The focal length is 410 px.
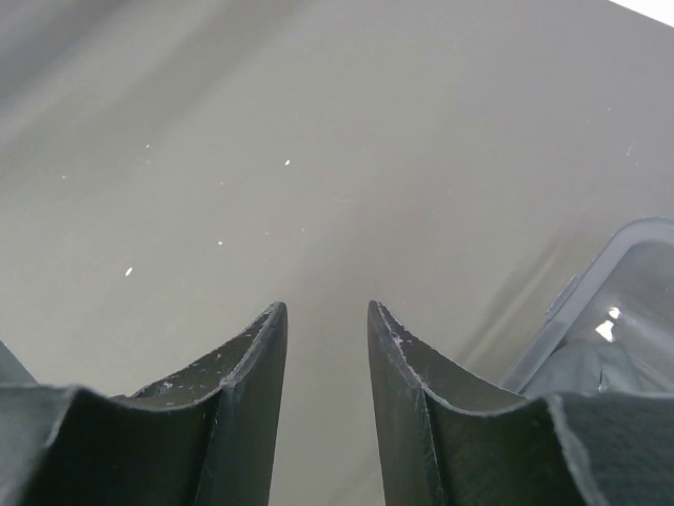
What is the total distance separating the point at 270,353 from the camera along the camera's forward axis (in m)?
0.105

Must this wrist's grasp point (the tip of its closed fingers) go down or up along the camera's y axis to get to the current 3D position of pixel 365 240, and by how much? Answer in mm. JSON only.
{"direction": "up", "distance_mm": 35}

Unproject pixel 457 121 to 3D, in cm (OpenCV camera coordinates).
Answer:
(12.6, -14.0, 42.8)

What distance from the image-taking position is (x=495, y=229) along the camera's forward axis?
0.381 metres

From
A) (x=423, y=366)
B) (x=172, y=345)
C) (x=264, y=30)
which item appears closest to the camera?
(x=423, y=366)

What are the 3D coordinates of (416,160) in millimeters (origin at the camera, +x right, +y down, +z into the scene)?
(80, -96, 413)

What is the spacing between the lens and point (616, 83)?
17.15 inches

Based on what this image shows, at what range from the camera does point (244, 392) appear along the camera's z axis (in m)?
0.077

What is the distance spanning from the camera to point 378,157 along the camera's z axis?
0.417m

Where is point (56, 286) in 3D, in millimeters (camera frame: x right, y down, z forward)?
(-265, 28, 385)

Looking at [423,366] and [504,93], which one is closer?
[423,366]

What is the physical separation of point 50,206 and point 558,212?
19.83 inches

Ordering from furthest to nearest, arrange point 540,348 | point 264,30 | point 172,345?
point 264,30 > point 172,345 > point 540,348

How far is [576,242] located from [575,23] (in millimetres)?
282

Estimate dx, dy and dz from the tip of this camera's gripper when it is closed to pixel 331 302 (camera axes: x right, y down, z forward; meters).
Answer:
(-0.001, 0.020, 0.215)

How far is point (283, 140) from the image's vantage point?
432mm

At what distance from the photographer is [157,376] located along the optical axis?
1.143 feet

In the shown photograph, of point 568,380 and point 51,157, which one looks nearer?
point 568,380

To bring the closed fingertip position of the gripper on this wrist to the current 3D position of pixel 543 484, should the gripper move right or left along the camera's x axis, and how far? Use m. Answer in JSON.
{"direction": "right", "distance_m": 0.021}

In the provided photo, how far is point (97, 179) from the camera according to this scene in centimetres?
42.8

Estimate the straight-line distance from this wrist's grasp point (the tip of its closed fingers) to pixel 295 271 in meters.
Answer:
0.230

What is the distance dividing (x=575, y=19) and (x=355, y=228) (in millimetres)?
370

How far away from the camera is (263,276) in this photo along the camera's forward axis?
377 millimetres

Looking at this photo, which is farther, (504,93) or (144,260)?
(504,93)

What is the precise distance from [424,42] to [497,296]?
0.306 meters

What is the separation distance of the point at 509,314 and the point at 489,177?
0.136m
